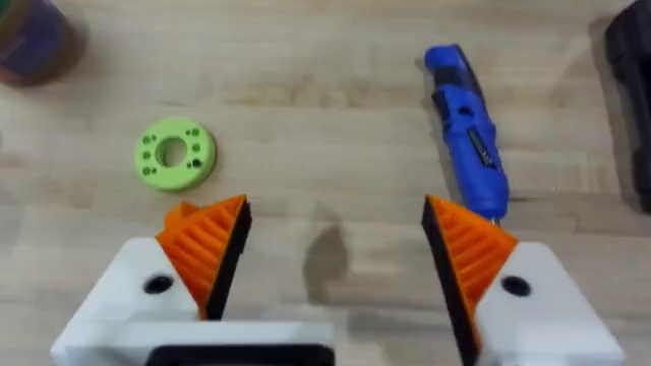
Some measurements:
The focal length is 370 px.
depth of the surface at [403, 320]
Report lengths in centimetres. about 38.5 centimeters
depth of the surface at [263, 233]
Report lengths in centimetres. about 41.5 centimeters
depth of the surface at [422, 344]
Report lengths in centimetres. about 37.9 centimeters
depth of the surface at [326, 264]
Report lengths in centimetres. about 40.3 centimeters
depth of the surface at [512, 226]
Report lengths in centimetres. about 40.1 centimeters
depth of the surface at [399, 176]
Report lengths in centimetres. about 42.0 centimeters
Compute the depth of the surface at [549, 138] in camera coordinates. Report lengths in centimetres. about 42.0 centimeters
